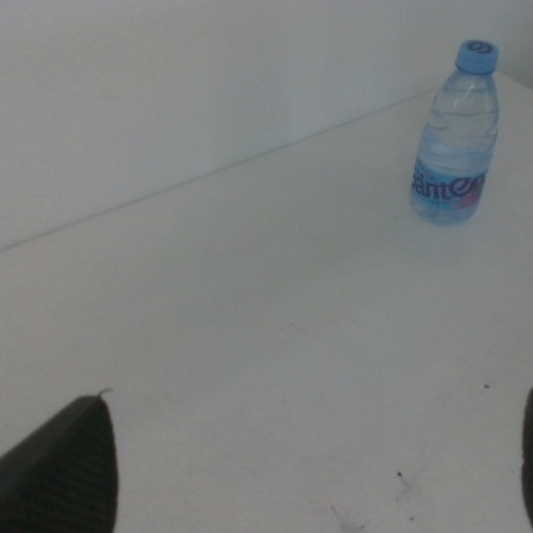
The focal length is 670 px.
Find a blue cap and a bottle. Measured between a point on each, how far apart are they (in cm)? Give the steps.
Blue cap: at (477, 58), depth ≈ 51.5 cm
Bottle: at (461, 131), depth ≈ 55.2 cm
Offset in the image plane ≈ 4.8 cm
Depth offset = 55.2 - 51.5 = 3.7 cm
Total distance = √(offset in the image plane² + depth offset²) = √(4.8² + 3.7²) = 6.1 cm
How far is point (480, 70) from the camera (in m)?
0.522
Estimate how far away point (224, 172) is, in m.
0.697
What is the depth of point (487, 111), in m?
0.552
